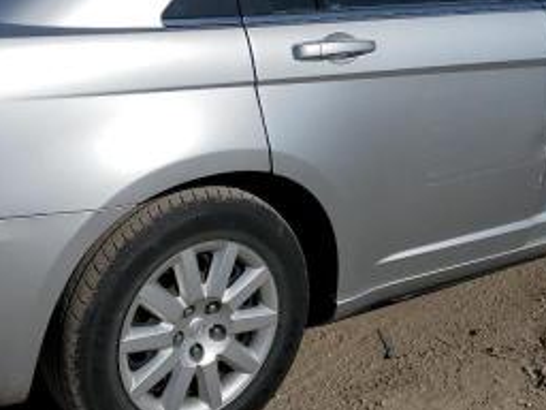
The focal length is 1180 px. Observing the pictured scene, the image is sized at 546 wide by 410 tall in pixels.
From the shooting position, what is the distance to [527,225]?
12.3ft

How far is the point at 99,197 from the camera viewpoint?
2749 millimetres

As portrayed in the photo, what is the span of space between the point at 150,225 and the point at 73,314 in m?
0.28

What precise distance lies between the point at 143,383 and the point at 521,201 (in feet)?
4.51

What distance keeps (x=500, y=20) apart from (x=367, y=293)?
90 cm

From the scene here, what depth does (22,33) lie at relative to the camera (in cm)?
270

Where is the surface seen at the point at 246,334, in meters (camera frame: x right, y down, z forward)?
(-0.07, 0.35, 3.19)

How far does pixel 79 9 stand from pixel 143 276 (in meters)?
0.66

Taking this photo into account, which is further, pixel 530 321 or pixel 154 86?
pixel 530 321

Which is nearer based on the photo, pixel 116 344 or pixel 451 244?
pixel 116 344

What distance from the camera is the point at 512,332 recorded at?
399 centimetres

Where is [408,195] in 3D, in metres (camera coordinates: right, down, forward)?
(0.39, -0.03, 3.37)

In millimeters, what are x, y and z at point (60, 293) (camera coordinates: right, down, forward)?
(-505, 210, 2821)

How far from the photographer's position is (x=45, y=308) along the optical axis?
2.80 m

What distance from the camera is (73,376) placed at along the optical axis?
290 centimetres

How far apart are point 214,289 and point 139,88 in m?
0.59

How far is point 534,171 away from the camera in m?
3.68

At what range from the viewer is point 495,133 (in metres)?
3.50

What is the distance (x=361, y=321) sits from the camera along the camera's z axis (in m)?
4.05

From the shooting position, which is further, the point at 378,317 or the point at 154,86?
the point at 378,317

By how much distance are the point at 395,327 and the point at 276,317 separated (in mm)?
913
